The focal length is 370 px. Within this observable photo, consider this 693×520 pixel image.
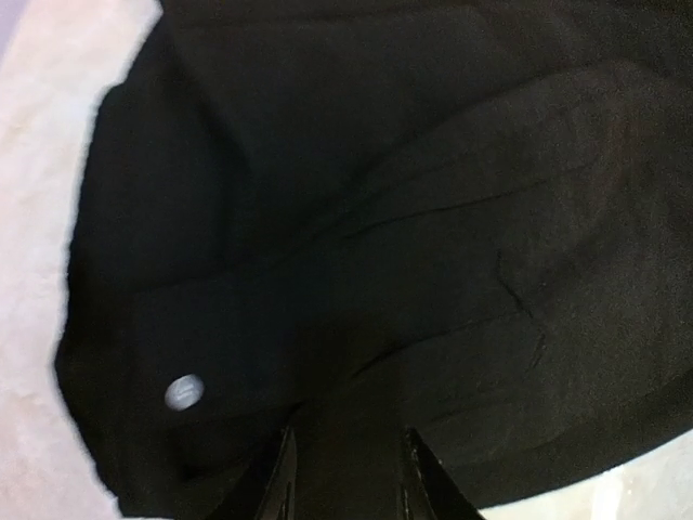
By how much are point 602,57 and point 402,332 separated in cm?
19.2

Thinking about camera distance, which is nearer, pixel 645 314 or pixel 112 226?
pixel 645 314

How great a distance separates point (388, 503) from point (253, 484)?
8.9cm

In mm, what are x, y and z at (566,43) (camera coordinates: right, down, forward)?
(126, -119, 159)

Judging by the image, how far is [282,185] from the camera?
0.14 metres

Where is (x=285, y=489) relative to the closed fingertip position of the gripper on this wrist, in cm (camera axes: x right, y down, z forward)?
(-1.5, 0.6, -1.4)

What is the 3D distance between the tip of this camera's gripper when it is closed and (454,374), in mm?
55

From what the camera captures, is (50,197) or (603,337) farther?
(50,197)

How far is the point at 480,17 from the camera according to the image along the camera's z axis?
163 mm

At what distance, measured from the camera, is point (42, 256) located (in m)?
0.17

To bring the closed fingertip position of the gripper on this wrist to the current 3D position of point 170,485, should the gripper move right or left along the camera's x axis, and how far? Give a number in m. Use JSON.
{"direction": "left", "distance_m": 0.073}

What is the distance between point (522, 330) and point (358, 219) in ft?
0.25

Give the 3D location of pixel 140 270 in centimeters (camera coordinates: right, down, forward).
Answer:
(-9.5, 0.7, 15.4)

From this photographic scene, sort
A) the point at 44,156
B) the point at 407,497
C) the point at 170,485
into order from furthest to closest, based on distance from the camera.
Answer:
the point at 44,156
the point at 170,485
the point at 407,497

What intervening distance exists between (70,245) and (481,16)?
257 mm

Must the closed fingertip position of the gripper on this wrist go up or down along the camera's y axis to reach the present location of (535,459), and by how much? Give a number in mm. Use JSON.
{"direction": "down", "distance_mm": 34}

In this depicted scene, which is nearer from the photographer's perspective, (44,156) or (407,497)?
(407,497)

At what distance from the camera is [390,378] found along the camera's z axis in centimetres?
12.7

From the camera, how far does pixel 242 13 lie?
16.6 cm

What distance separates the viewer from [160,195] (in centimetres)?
15.7

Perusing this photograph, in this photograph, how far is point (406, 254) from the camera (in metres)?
0.13

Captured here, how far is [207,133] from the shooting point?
159mm

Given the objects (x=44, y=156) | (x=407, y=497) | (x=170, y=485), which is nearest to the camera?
(x=407, y=497)

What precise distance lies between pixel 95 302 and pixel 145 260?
0.04 m

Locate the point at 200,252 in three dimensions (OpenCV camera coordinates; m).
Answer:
(-0.061, -0.001, 0.150)

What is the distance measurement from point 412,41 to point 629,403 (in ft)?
0.66

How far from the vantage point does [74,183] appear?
0.18m
